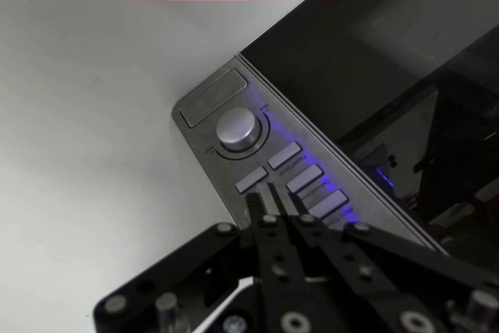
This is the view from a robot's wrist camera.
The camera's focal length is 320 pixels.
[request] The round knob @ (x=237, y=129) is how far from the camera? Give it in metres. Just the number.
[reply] 0.224
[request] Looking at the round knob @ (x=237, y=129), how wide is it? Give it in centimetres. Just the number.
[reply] 3.1
